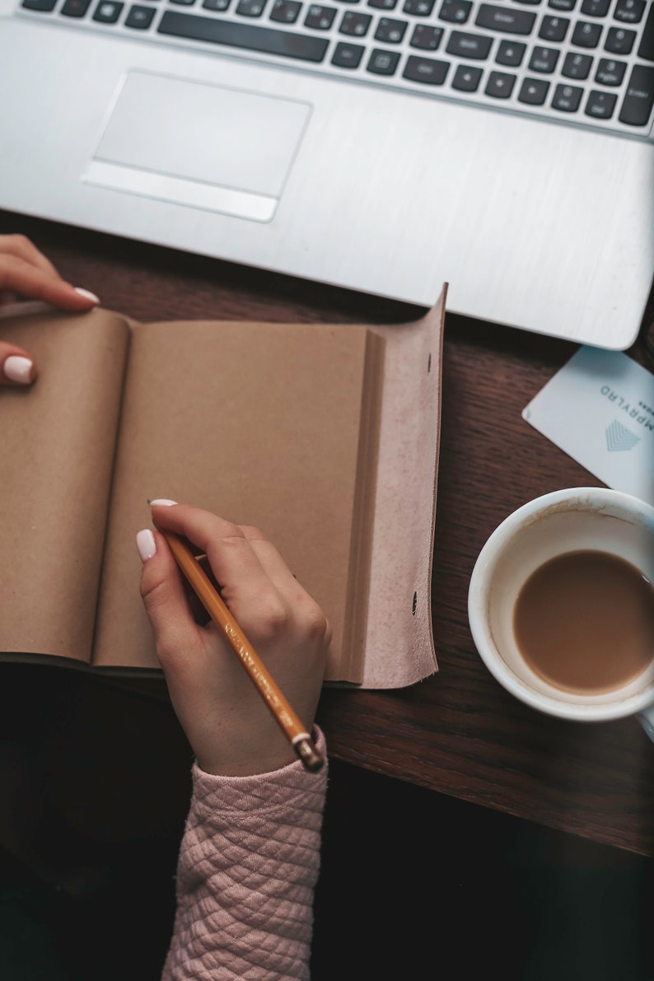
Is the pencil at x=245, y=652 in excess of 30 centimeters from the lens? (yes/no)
Yes.
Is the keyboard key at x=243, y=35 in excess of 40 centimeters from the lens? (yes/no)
Yes.
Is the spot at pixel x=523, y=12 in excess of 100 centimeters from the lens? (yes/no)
No.
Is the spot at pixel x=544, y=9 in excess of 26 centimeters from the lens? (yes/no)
Yes.
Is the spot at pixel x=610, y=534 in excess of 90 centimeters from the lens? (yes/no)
No.
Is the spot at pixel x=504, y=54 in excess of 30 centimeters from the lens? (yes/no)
Yes.
